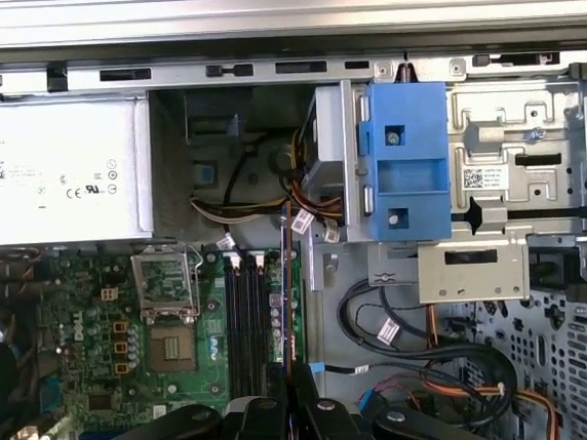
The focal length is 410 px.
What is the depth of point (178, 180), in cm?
29.7
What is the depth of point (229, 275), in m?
0.357
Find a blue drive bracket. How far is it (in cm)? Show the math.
Location: (403, 138)
Edges: (400, 83), (407, 240)
Apparent size = sqrt((407 - 400)^2 + (240 - 83)^2) = 157 px
Physical size: about 8.1 cm
Depth = focal length * physical size / apparent size = 410 * 8.1 / 157 = 21.2 cm
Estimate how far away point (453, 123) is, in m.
0.217
